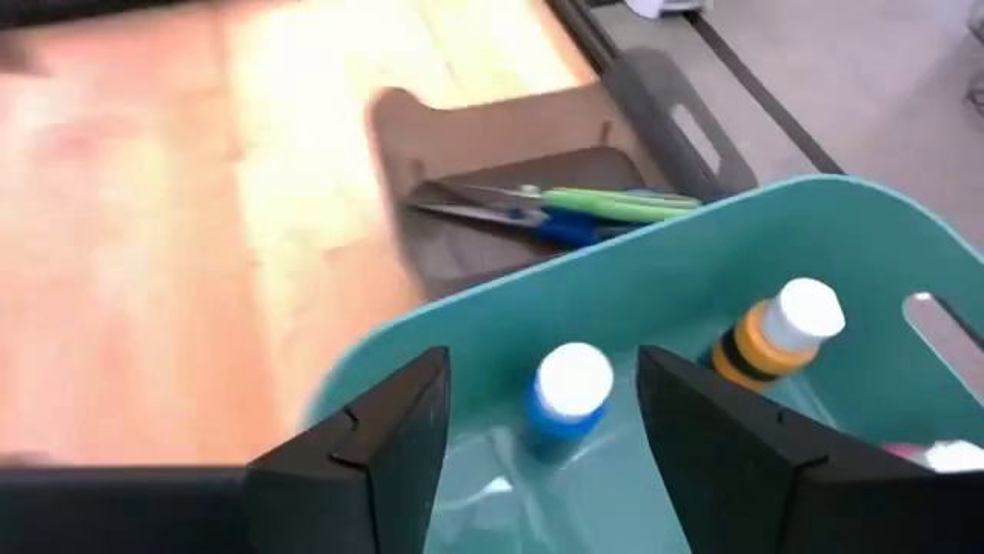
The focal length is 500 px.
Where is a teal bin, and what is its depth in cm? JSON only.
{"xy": [657, 287], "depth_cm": 23.7}
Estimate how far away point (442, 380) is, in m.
0.091
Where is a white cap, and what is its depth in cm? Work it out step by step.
Pixel: (804, 316)
Edge pixels: (775, 346), (832, 289)
Span in the image = sqrt((832 - 775)**2 + (346 - 289)**2) = 81 px
Physical span ~ 3.2 cm
Distance from the camera = focal length * physical span / span in the image = 500 * 3.2 / 81 = 19.8 cm
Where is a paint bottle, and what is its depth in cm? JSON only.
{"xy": [766, 347], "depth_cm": 22.2}
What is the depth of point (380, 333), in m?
0.171
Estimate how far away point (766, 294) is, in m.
0.272
